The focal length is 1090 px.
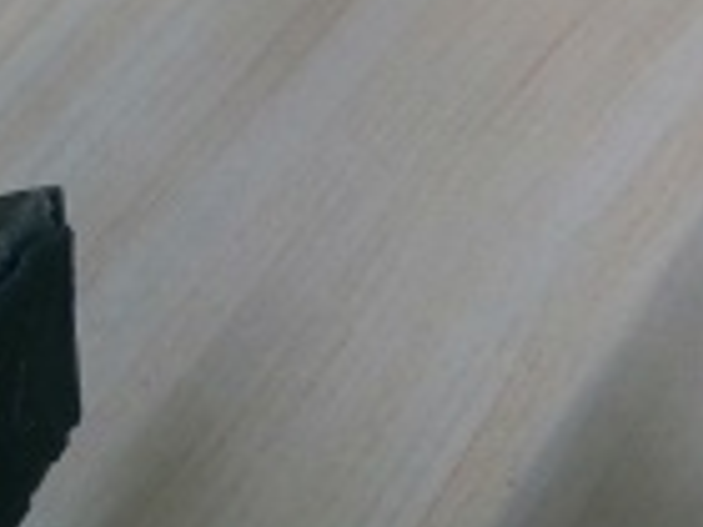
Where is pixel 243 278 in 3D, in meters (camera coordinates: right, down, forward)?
(-0.013, 0.002, 0.131)

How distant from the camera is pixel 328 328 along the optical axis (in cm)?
13.0

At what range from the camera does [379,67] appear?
141mm

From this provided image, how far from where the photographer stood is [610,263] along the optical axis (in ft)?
0.438

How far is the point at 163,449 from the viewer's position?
12.5 centimetres

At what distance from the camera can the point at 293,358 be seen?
5.05 inches

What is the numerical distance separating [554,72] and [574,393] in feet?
0.139

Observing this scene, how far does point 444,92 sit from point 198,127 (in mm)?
32

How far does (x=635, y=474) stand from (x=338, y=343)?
37 millimetres

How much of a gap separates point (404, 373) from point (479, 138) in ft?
0.105

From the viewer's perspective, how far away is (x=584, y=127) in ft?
0.457

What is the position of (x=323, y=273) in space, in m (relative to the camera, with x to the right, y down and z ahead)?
(-0.003, 0.001, 0.132)

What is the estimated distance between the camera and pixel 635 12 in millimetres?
145

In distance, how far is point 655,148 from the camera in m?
0.139

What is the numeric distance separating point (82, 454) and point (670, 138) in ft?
0.268

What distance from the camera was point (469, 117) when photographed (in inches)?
5.47

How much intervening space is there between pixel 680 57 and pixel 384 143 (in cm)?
4.2

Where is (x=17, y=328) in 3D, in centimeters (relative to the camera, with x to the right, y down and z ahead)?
(-2.5, 0.5, 8.3)
